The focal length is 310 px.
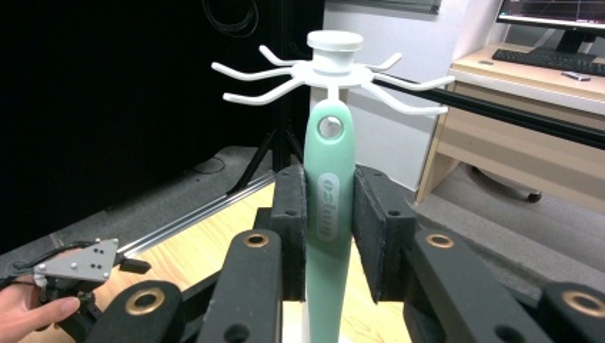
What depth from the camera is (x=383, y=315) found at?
487 mm

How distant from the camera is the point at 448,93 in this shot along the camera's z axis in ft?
3.37

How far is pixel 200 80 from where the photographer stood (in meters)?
1.51

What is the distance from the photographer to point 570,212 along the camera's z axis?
1627 millimetres

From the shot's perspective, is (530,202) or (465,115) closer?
(465,115)

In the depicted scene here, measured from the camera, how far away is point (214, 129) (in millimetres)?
1709

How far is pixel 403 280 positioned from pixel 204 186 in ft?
5.85

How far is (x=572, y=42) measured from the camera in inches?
53.11

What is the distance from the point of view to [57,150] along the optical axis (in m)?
1.18

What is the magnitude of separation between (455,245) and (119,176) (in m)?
1.60

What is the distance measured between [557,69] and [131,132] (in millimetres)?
1780

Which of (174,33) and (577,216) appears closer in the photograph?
(174,33)

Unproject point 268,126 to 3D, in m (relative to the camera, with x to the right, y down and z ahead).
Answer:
(-0.210, -0.299, 2.027)

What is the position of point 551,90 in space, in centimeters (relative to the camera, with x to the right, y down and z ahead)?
(87.4, -28.4, 107.2)

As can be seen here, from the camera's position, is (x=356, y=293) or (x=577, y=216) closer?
(x=356, y=293)

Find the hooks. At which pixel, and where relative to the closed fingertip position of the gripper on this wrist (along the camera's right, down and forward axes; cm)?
(333, 70), offset (0.5, -5.4, 2.7)

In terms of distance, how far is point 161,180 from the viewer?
5.238 feet

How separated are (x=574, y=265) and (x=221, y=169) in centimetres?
182.3
